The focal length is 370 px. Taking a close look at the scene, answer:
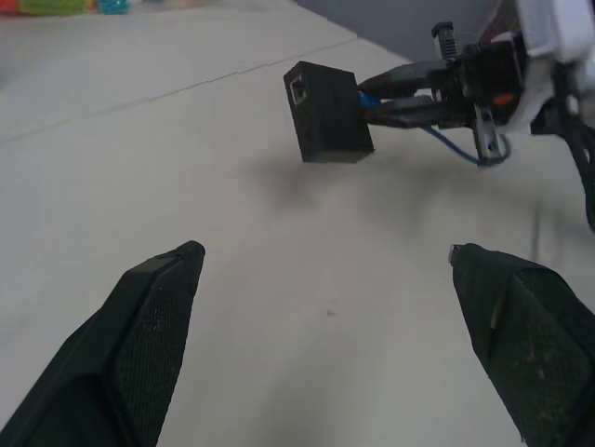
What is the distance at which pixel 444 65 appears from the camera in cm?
23.7

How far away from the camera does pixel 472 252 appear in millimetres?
90

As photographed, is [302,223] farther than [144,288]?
Yes

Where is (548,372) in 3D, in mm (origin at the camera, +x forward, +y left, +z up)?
(63, -43, -26)

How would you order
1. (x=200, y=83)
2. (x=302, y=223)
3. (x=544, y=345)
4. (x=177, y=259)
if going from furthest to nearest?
1. (x=200, y=83)
2. (x=302, y=223)
3. (x=177, y=259)
4. (x=544, y=345)

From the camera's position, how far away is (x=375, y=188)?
0.31m

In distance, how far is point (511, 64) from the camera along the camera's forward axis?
0.21m

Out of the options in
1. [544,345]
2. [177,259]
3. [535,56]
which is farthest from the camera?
[535,56]

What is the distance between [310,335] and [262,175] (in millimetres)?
134

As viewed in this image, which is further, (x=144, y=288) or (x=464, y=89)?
(x=464, y=89)

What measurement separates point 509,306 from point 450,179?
1.031 ft

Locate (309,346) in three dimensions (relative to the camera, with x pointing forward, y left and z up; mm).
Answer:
(192, -6, -64)

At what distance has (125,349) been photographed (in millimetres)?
60

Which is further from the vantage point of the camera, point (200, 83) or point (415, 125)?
point (200, 83)

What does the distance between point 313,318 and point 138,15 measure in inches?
17.11

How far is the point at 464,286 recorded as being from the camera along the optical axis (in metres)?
0.09

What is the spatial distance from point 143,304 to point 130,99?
0.958 ft

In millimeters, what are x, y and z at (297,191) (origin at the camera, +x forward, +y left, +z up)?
(281, 1, 26)

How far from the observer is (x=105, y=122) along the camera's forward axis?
0.910 feet

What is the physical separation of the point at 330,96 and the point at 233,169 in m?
0.10

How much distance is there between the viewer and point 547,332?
63 mm

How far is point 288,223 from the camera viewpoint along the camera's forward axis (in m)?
0.26

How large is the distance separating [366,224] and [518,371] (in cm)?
21.1
